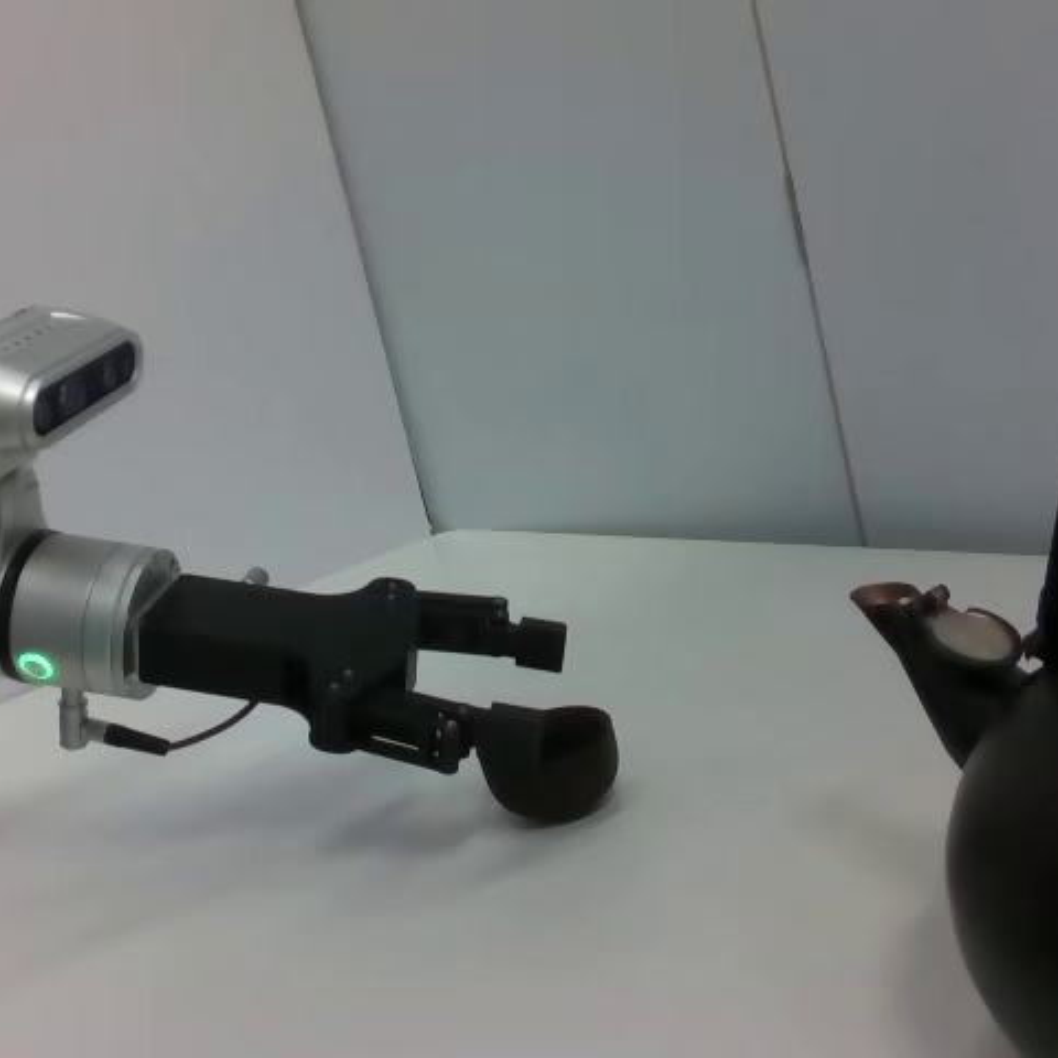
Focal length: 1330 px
Query: is the teacup over 3 centimeters wide
Format: JSON
Result: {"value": true}
Query: Tell me the distance from the viewpoint to the teacup. [cm] Format: JSON
Result: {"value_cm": 46.2}
